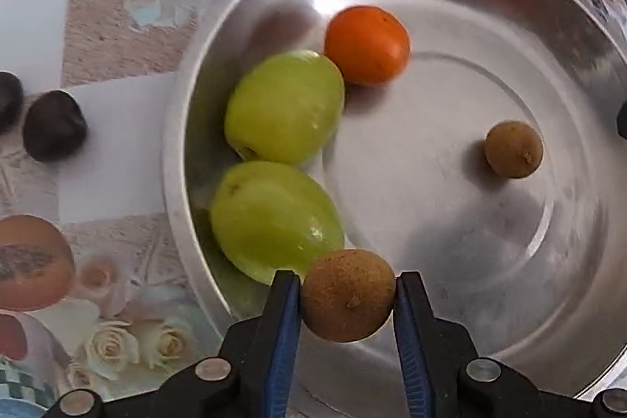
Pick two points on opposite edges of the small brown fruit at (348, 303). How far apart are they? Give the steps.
Real span ≈ 2.4 cm
Edge pixels: (348, 249), (348, 343)
Span in the image = 343 - 249 = 94 px
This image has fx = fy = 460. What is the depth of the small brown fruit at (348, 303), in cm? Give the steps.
Distance from the camera = focal length × real span / span in the image = 460 × 2.4 / 94 = 11.7 cm
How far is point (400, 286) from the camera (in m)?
0.111
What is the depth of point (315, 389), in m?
0.134
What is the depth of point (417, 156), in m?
0.199
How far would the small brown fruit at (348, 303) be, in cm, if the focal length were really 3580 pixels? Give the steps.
Distance from the camera = focal length × real span / span in the image = 3580 × 2.4 / 94 = 91.4 cm
